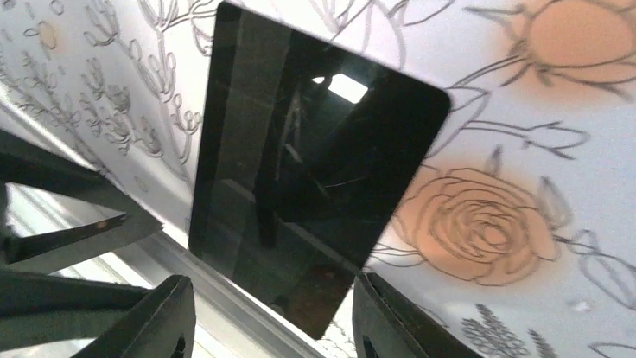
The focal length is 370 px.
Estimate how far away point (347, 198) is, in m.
0.086
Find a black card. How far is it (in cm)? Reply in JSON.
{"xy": [321, 122], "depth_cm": 8.1}
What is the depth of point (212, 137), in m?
0.102
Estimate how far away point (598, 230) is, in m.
0.062
